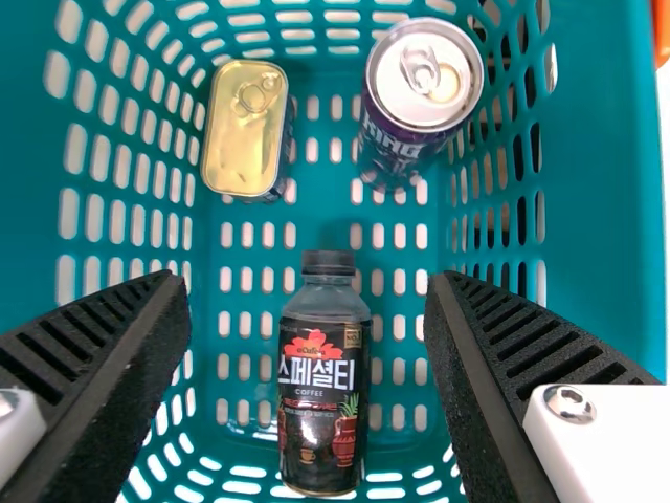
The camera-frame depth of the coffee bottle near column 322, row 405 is 26.7 centimetres.
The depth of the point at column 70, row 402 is 7.0 centimetres.
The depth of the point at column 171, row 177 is 29.8 centimetres.
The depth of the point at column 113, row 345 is 8.5 centimetres.
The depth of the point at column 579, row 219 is 16.4 centimetres.
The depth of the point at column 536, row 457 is 6.3 centimetres.
